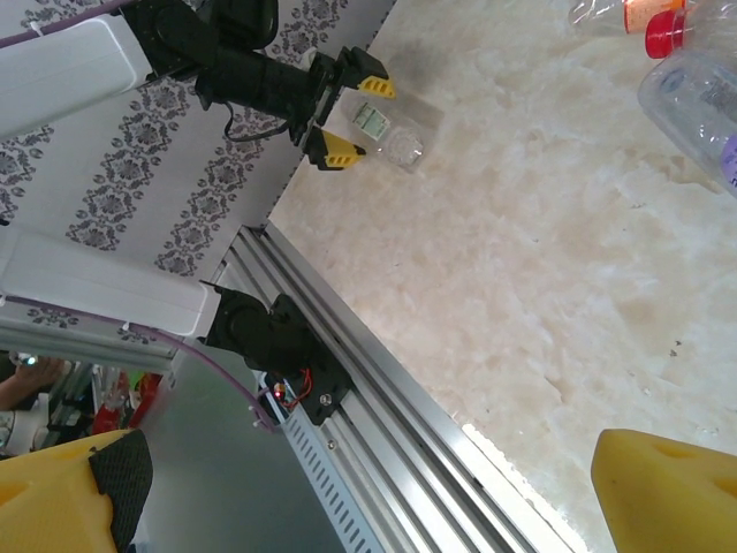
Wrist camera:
gripper line to the bottle @ x=686, y=95, vertical (wrist cam) (centimeters; count down as positive): -5.2
the bottle @ x=686, y=95 L/R: right
camera range to the bottle @ x=686, y=95 (centimeters): 33.9
